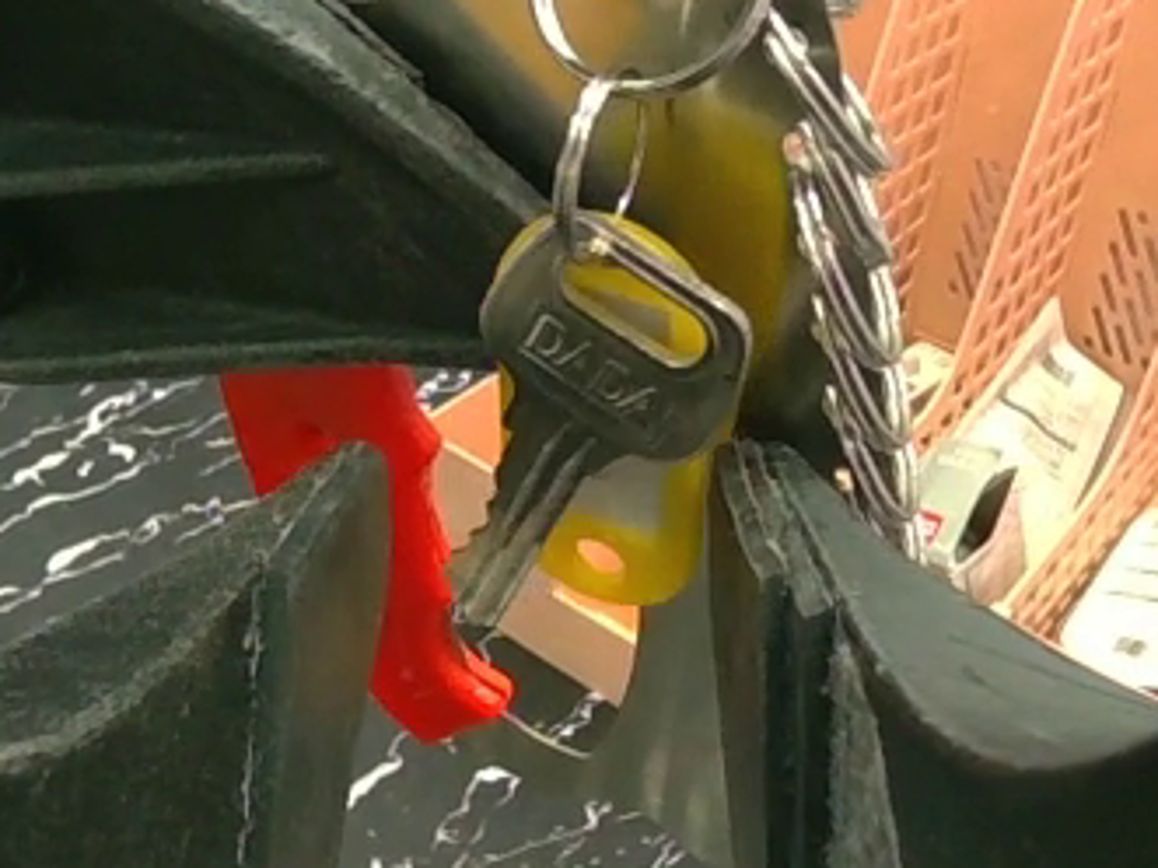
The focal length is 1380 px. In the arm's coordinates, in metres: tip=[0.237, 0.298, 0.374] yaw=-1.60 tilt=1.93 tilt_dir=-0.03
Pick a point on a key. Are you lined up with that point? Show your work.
Key: at (613, 369)
Where the gripper would land if lowered straight down: (547, 465)
Error right in the picture: about 0.007 m
Error up in the picture: about -0.009 m (measured parallel to the ground, though from here the point appears above the landing spot)
Picture right, in the arm's axes = (cos(yaw), sin(yaw)) = (cos(-1.60), sin(-1.60)) = (-0.029, -1.000)
Picture up, in the arm's axes = (-sin(yaw), cos(yaw)) = (1.000, -0.029)
Move = error right * picture right + error up * picture up = 0.007 * (-0.029, -1.000) + (-0.009) * (1.000, -0.029) = (-0.009, -0.007) m
Goal = tip + move = (0.237, 0.298) + (-0.009, -0.007) = (0.228, 0.291) m
Length of the move = sqrt((-0.009)^2 + (-0.007)^2) = 0.011 m
Lined up (within 0.02 m)? 0.011 < 0.02, so yes
